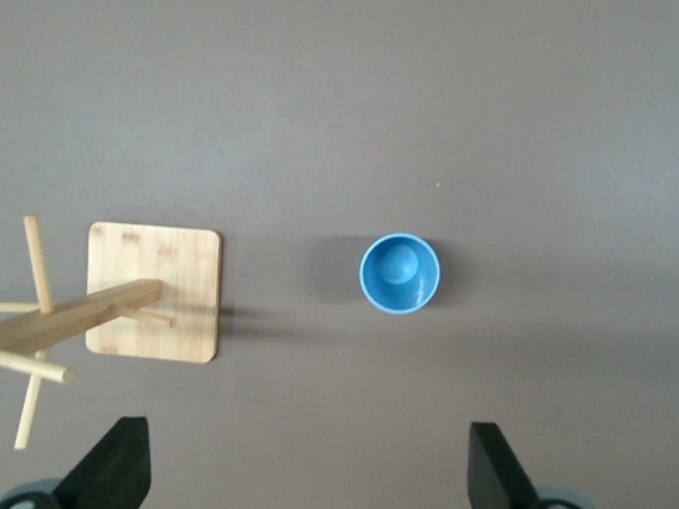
| distance from camera to the cup at (401, 274) | 25.1 inches |
| true distance the cup at (401, 274) to the point at (675, 508) | 16.8 inches |
| the point at (427, 443) camera distance | 25.7 inches |
